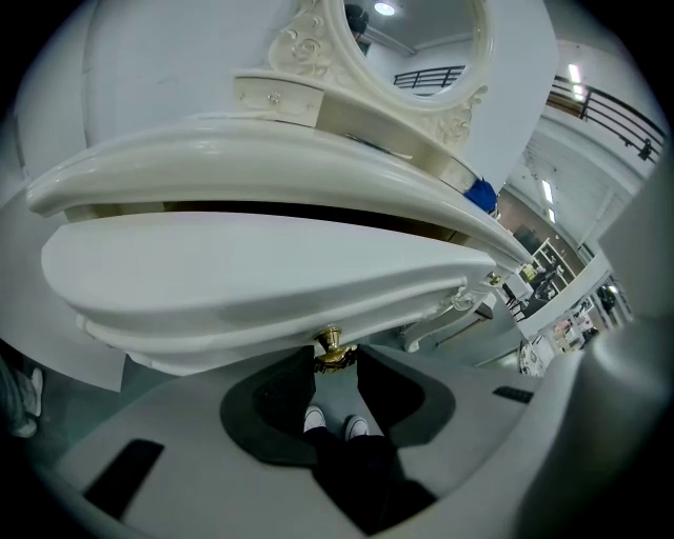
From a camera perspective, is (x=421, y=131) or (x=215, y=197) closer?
(x=215, y=197)

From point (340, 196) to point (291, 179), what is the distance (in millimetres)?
26

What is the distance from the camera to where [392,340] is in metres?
0.83

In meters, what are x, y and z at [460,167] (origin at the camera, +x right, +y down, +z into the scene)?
(0.377, -0.309, 0.359)

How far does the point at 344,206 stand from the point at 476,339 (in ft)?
5.45

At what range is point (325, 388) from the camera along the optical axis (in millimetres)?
549

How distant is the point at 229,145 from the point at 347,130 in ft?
1.44

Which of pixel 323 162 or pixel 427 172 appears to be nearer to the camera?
pixel 323 162

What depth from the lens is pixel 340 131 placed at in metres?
0.34

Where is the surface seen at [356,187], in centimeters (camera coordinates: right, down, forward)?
(1.0, -4.0, 7.2)

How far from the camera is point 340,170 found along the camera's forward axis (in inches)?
2.52

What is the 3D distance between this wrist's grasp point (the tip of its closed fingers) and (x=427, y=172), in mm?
563

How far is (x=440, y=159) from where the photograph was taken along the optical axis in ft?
1.21

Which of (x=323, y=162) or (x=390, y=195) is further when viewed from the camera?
(x=390, y=195)

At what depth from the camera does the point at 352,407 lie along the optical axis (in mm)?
540

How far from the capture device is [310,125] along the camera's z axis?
9.81 inches

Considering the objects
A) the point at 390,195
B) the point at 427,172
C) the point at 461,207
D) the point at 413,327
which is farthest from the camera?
the point at 413,327

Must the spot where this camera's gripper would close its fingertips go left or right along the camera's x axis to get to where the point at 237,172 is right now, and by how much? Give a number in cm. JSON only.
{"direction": "left", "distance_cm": 4.7}

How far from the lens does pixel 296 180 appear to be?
0.06 meters

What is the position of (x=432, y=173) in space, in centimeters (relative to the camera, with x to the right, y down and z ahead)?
(30.2, -30.4, 41.1)

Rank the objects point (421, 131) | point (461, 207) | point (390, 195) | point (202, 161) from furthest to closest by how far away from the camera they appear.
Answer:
point (421, 131) → point (461, 207) → point (390, 195) → point (202, 161)

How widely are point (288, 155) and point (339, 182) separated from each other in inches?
1.00

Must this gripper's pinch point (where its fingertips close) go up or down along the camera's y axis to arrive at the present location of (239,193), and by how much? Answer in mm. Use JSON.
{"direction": "up", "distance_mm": 87}

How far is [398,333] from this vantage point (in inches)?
34.27

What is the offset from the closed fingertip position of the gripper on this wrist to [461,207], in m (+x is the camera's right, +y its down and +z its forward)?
(0.105, -0.109, 0.006)

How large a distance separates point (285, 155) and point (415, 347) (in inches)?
39.54
